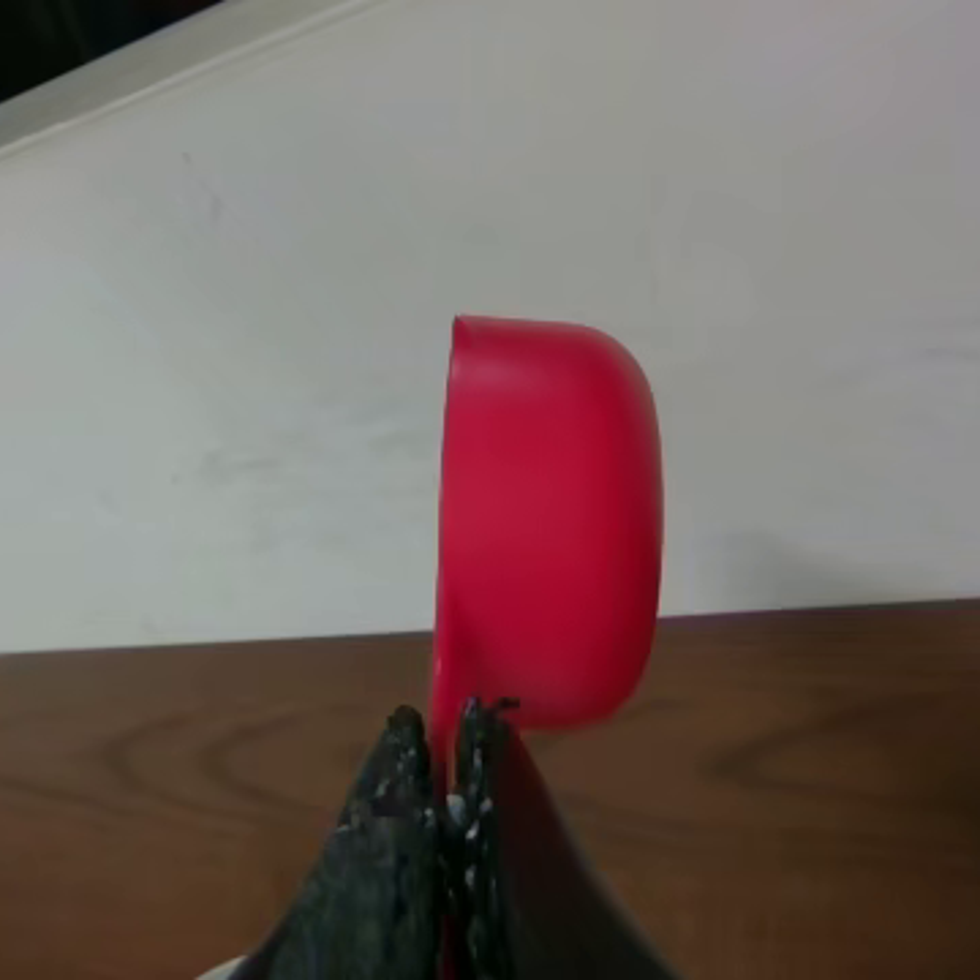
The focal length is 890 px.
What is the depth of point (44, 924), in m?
0.486
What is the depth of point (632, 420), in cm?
10.9
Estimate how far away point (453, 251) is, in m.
0.441
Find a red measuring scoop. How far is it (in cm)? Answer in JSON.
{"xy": [551, 485], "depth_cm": 10.3}
